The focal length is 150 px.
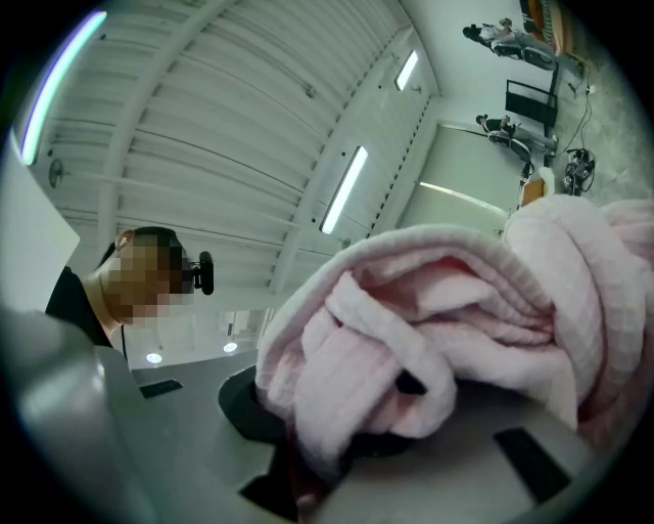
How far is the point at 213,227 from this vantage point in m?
1.37

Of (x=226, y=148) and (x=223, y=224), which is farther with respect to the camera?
(x=223, y=224)

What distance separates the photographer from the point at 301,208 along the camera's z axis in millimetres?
1899

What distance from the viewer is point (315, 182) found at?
5.952 ft

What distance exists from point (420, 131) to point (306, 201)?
3.44 metres

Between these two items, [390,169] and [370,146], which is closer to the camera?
[370,146]

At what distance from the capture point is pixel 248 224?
162.6 centimetres

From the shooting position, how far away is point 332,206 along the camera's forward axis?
6.082 ft

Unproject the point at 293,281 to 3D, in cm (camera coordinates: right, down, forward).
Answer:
(-65.3, 30.2, 252.1)

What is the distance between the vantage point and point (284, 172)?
5.256 ft

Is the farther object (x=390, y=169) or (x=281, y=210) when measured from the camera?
(x=390, y=169)

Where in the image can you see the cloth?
(438, 337)

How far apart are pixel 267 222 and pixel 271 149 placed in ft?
2.73

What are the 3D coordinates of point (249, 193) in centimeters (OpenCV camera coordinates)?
(-90.0, -75.7, 147.4)

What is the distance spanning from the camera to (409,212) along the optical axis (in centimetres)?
312.7

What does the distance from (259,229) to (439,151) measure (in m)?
4.04

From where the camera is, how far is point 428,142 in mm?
2671

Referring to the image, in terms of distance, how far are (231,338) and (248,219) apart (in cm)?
540.3
